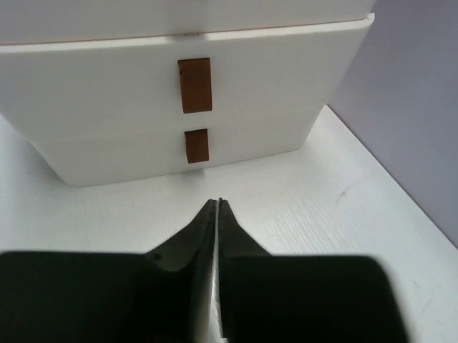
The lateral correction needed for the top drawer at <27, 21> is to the left.
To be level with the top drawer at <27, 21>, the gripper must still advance 7 centimeters.
